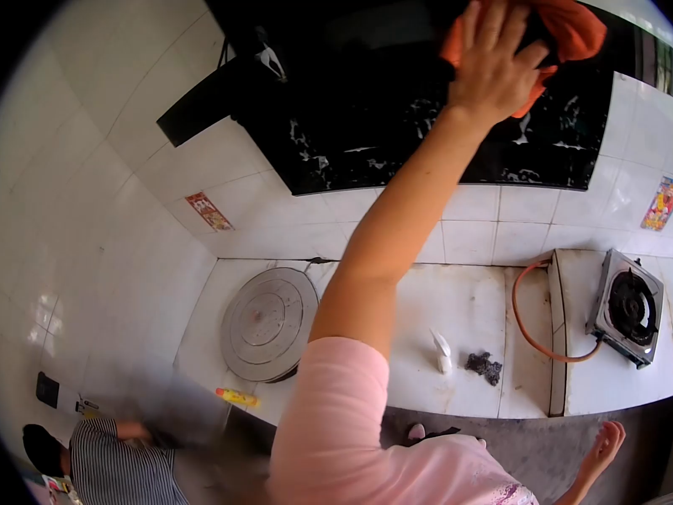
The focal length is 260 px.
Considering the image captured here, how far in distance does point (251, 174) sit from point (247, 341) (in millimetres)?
693

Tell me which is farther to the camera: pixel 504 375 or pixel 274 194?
pixel 274 194

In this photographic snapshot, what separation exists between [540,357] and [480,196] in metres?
0.601

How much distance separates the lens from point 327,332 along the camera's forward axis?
0.230 m

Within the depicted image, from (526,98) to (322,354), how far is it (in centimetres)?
32.3

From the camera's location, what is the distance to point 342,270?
25.3 centimetres

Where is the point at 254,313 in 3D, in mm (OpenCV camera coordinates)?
(-361, 260, 1066)

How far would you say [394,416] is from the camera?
3.942 feet

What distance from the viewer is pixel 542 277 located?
31.01 inches

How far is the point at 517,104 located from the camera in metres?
0.188

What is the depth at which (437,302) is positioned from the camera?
3.044 ft

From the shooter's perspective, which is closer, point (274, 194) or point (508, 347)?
point (508, 347)

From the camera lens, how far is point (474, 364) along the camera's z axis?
0.711 metres

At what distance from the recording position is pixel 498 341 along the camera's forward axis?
750 millimetres

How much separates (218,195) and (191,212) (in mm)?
306

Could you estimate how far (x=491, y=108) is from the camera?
0.660 ft

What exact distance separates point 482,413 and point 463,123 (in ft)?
2.796

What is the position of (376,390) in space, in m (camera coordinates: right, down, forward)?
(0.030, 0.109, 0.183)

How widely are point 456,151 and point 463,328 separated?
2.598ft

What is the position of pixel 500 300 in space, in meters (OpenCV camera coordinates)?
(0.631, 0.180, 0.848)
